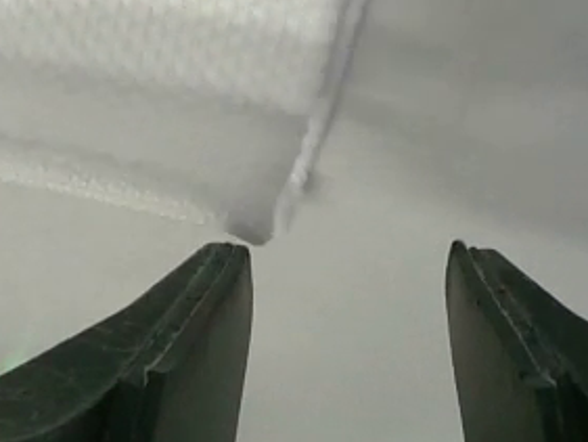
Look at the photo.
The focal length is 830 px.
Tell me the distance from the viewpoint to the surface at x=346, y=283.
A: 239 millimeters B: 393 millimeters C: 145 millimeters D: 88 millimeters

A: 239 millimeters

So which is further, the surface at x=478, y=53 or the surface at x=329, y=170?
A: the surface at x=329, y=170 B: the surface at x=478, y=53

A: the surface at x=329, y=170

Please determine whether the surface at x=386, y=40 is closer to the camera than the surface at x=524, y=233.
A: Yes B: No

A: Yes

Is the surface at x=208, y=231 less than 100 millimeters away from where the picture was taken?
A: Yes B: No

B: No

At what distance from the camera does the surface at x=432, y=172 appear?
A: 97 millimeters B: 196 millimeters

B: 196 millimeters

